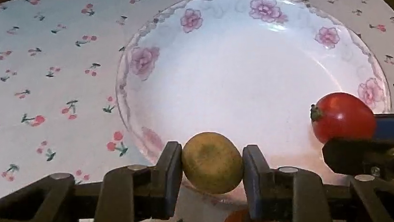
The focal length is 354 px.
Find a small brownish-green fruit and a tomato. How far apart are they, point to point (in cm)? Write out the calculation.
Small brownish-green fruit: at (212, 162), depth: about 13.3 cm
Tomato: at (342, 118), depth: about 16.3 cm
Difference across the image: about 6.4 cm
Depth difference = 16.3 - 13.3 = 3.0 cm
Distance = sqrt(difference across the image^2 + depth difference^2) = sqrt(6.4^2 + 3.0^2) = 7.1 cm
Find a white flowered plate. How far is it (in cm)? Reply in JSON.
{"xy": [351, 44], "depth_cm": 25.3}
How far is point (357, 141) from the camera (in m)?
0.144
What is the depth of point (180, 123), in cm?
22.5
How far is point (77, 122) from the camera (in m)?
0.229
